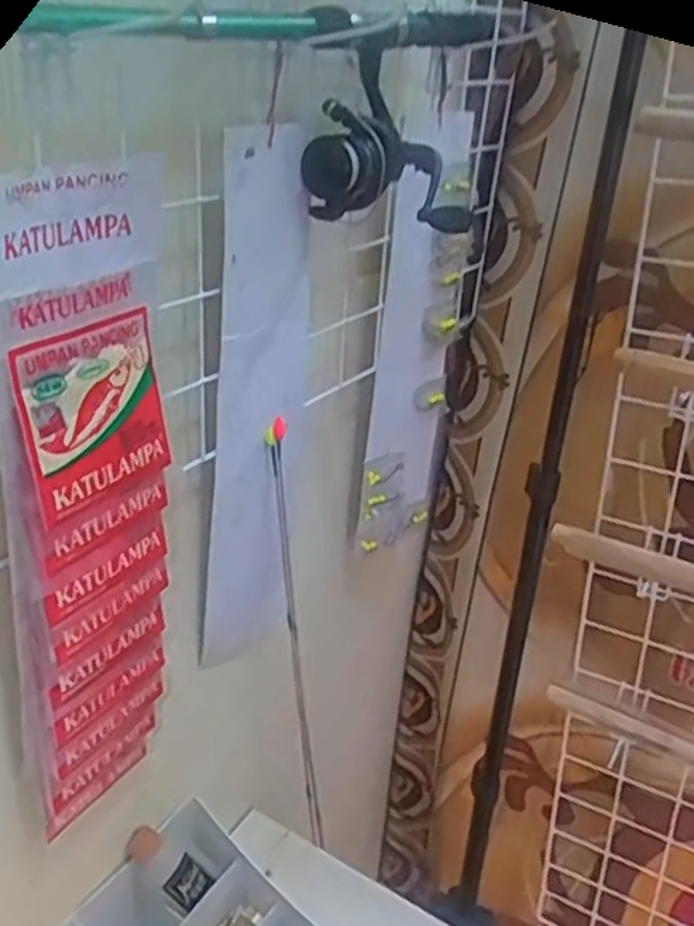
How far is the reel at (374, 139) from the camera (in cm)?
59.4
